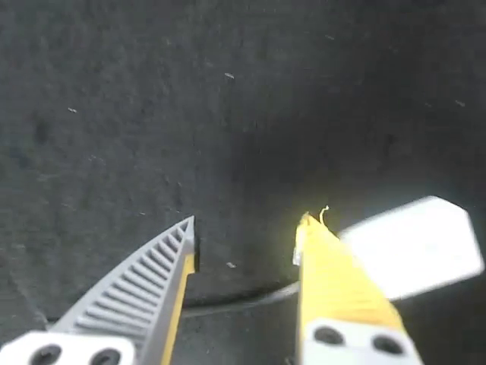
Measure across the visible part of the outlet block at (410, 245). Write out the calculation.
Physical size ≈ 4.2 cm
Opposite edges: (398, 207), (426, 291)
Size in pixels = √((426 - 398)² + (291 - 207)²) = 89 px
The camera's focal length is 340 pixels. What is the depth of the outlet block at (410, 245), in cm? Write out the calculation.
Distance = focal length · physical size / size in pixels = 340 · 4.2 / 89 = 16.0 cm
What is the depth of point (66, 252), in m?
0.162
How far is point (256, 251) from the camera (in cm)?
16.2
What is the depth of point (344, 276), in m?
0.092
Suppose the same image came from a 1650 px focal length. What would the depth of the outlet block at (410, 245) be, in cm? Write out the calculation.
Distance = focal length · physical size / size in pixels = 1650 · 4.2 / 89 = 77.9 cm
